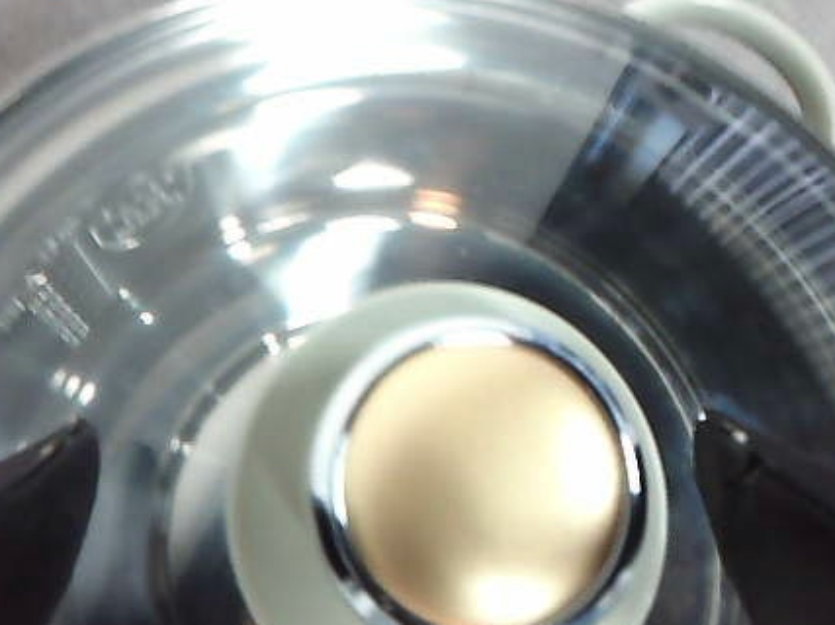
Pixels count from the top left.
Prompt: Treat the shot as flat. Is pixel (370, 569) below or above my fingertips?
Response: below

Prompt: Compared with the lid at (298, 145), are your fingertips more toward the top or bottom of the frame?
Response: bottom

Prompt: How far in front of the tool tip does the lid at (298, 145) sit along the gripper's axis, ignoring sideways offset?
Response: 10.0 centimeters

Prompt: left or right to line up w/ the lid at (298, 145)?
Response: left

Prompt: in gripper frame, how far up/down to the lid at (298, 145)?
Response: up: 2.3 centimeters

